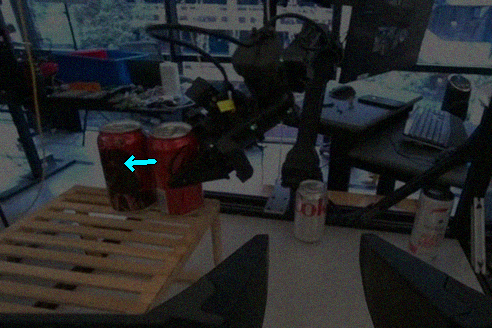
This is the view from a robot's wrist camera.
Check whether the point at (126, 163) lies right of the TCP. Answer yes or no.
no
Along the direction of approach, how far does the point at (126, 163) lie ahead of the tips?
Around 32.6 cm to go.
